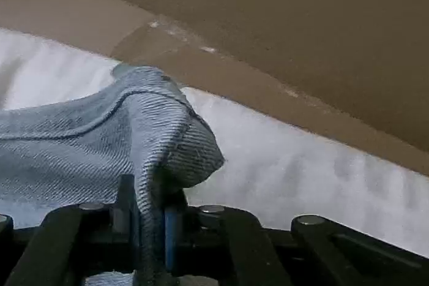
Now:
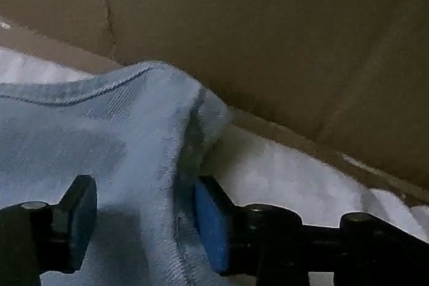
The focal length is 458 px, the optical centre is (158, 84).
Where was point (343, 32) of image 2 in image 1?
out of view
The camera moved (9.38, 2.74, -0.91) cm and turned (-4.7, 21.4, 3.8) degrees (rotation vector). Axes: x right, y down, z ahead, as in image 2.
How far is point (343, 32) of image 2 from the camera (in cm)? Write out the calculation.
In image 1: out of view, so can't triangulate
Depth ≈ 16.8 cm
